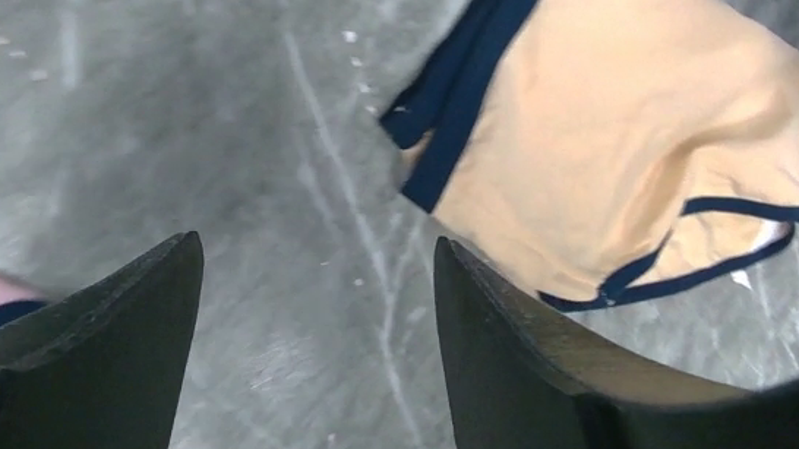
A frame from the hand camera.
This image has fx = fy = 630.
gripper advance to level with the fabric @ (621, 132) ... 105 mm
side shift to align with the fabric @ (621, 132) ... Right: 124 mm
